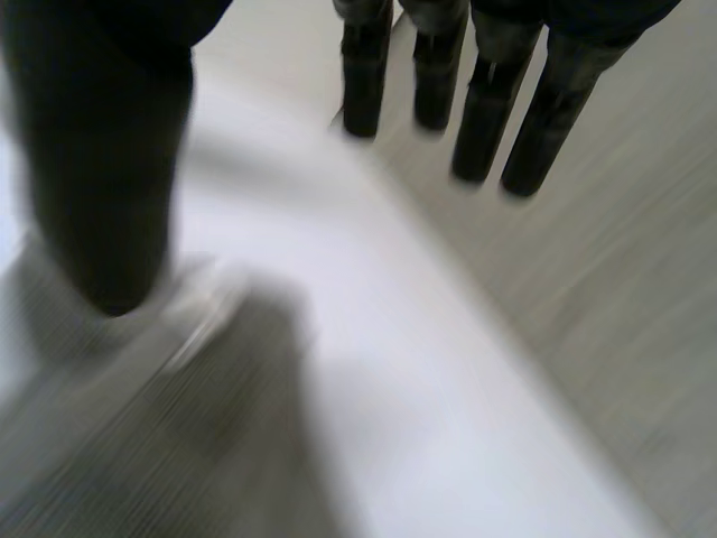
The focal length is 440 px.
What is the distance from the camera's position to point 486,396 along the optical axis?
511 millimetres

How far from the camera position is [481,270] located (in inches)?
27.57

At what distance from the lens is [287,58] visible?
31.06 inches

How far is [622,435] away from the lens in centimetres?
54.9

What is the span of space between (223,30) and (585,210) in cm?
61.7

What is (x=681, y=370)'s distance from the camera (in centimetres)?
51.1

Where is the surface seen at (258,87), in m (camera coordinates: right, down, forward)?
(-0.168, -0.309, 0.768)

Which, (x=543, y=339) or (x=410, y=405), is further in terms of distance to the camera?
(x=543, y=339)

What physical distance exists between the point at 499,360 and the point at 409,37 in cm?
61.2

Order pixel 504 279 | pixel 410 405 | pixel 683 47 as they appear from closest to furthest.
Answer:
1. pixel 410 405
2. pixel 683 47
3. pixel 504 279

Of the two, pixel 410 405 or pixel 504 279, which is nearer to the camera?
pixel 410 405

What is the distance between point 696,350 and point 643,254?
123 mm

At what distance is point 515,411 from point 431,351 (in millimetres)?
127

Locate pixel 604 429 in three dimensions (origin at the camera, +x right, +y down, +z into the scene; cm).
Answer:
(32.2, 21.2, 56.4)

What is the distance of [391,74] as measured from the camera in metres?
0.854

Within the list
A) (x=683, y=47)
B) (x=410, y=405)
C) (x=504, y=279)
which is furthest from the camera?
(x=504, y=279)

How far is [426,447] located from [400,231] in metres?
0.356

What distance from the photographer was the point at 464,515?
373 millimetres

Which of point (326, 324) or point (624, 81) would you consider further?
point (624, 81)

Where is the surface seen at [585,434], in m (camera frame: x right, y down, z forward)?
(0.303, 0.222, 0.575)

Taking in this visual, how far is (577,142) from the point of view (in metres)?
0.606

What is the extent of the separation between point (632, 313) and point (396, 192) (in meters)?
0.411

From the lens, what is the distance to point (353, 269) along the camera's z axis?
1.758 ft
